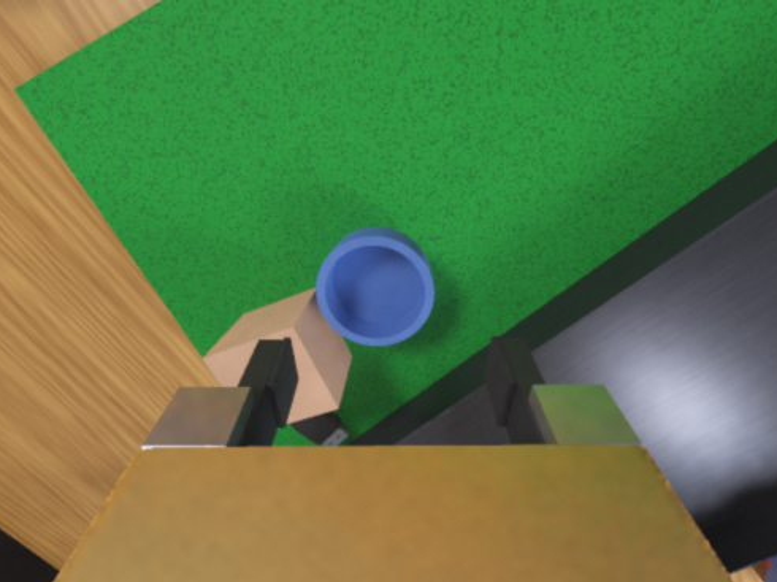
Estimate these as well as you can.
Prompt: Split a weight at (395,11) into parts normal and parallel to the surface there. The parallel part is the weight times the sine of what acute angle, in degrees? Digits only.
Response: 0

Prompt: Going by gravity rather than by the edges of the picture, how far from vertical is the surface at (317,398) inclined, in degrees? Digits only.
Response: 90

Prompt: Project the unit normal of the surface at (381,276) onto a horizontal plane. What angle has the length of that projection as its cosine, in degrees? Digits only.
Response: 90

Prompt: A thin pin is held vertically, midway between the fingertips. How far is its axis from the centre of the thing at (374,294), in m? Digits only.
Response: 0.011

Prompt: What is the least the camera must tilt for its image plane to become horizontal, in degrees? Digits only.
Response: 22

